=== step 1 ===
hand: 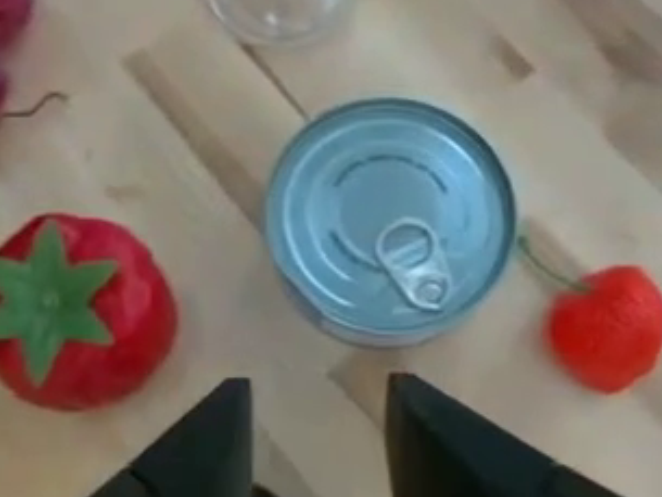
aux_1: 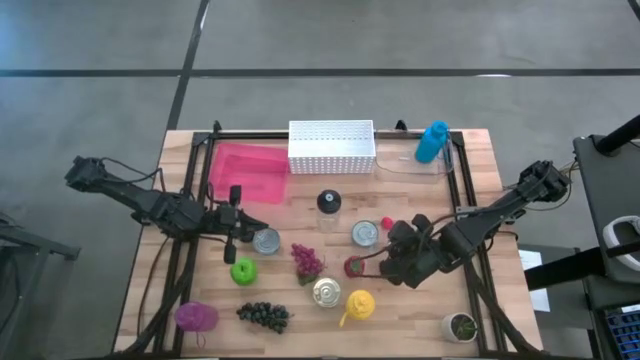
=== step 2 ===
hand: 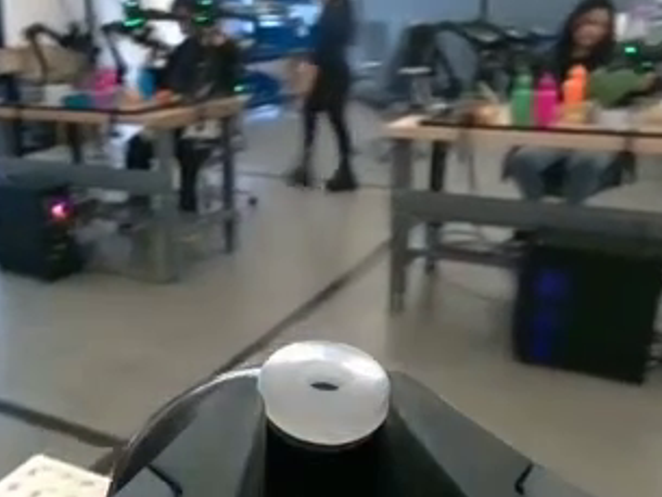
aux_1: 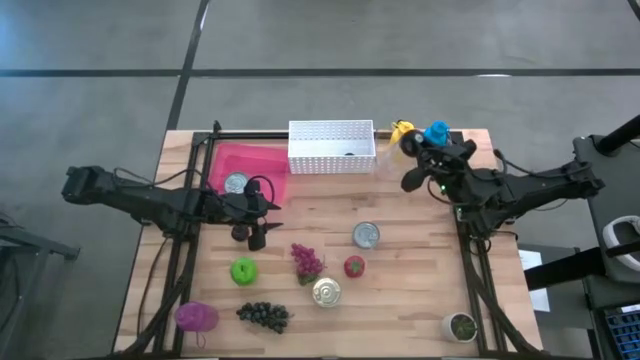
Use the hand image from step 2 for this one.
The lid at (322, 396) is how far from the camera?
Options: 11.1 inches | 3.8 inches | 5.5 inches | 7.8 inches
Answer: 3.8 inches
